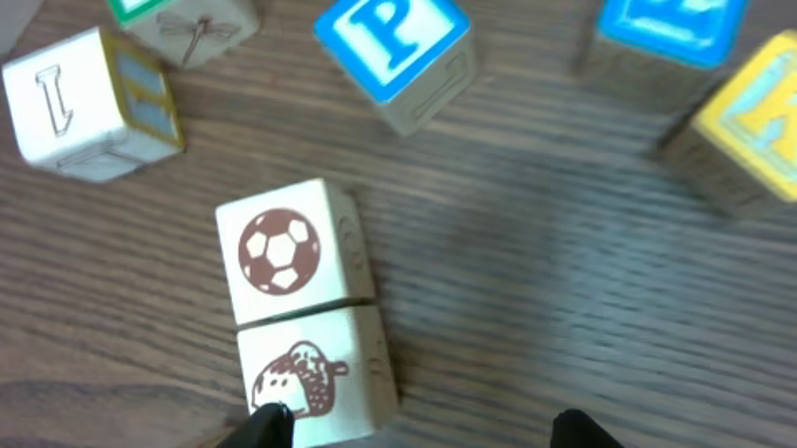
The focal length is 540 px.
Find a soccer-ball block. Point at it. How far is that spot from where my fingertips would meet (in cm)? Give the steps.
Where the fingertips would meet: pixel (437, 435), depth ≈ 9.5 cm
Soccer-ball block: pixel (289, 230), depth ≈ 13.2 cm
Ahead = object depth - fingertip depth = 13.2 - 9.5 = 3.7 cm
Right of the fingertips ≈ -3.6 cm
Down from the fingertips ≈ -3.6 cm
Straight-line distance = √(ahead² + right² + down²) = √(3.7² + (-3.6)² + (-3.6)²) = 6.3 cm
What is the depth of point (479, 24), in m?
0.164
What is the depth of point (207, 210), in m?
0.168
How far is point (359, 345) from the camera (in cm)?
12.8
